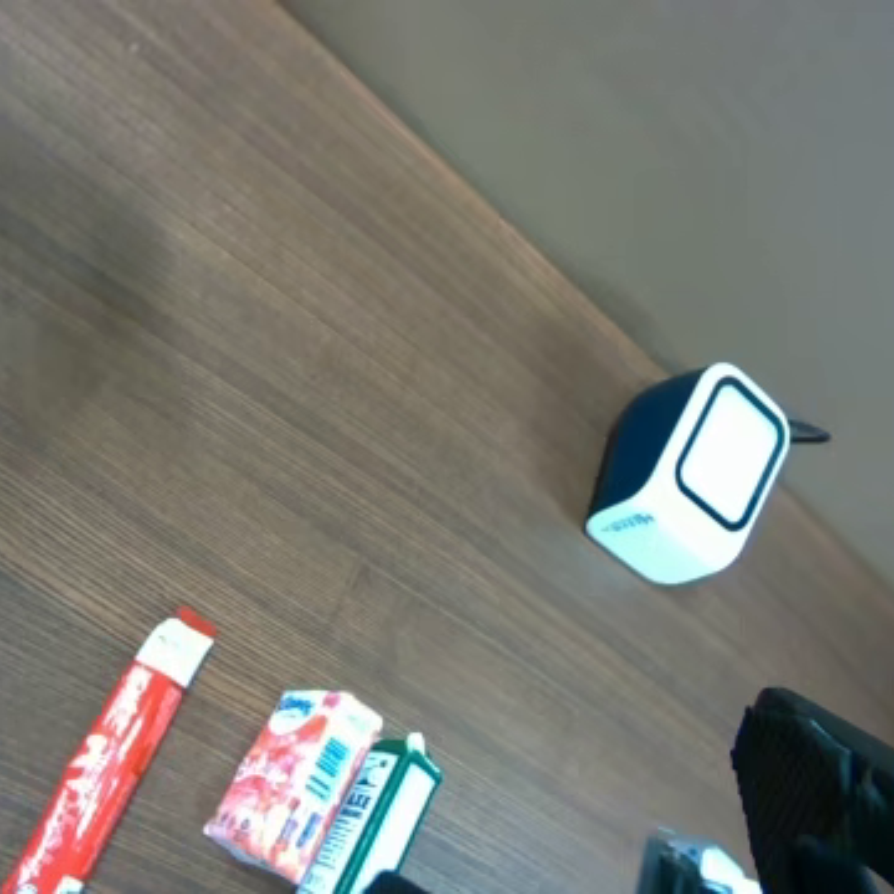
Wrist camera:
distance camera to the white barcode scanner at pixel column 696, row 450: 491 millimeters.
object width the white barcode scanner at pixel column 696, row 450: 140 millimeters.
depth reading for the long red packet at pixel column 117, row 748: 331 millimeters.
